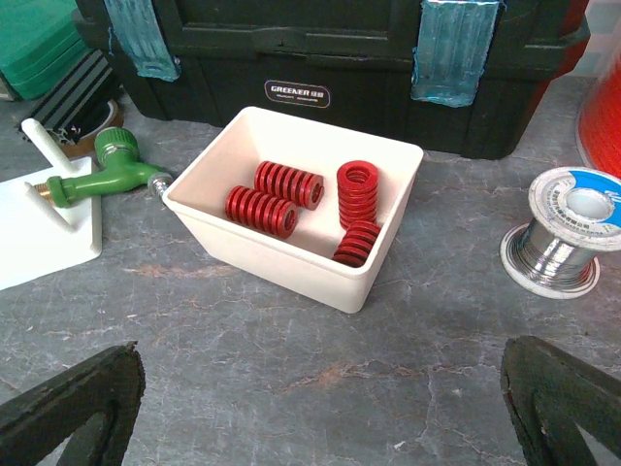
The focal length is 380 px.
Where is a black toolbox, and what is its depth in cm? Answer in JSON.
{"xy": [322, 60], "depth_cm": 28.7}
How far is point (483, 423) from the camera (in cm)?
21.3
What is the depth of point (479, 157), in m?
0.333
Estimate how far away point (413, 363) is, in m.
0.237
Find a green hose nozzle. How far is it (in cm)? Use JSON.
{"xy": [123, 174], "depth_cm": 33.5}
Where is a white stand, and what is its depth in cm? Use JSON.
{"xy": [46, 238], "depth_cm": 31.0}
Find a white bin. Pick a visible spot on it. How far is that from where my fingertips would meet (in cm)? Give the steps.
Where the fingertips would meet: at (311, 361), depth ≈ 9.6 cm
White bin: at (298, 264), depth ≈ 22.4 cm
Ahead = object depth - fingertip depth = 22.4 - 9.6 = 12.8 cm
Right of the fingertips ≈ -0.7 cm
Down from the fingertips ≈ -1.3 cm
Straight-line distance = sqrt(ahead^2 + right^2 + down^2) = sqrt(12.8^2 + (-0.7)^2 + (-1.3)^2) = 12.9 cm
